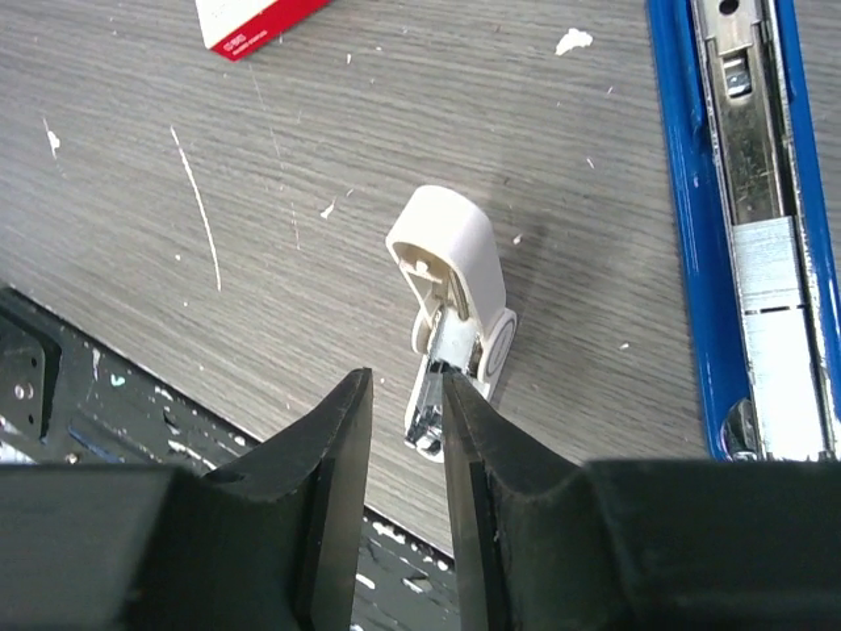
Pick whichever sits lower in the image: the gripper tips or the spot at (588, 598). The spot at (588, 598)
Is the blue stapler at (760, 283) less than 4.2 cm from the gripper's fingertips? No
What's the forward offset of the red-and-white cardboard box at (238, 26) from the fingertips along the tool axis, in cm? 12.8
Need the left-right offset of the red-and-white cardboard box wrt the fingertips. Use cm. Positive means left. +6.4
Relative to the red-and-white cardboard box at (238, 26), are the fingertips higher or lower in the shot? Lower
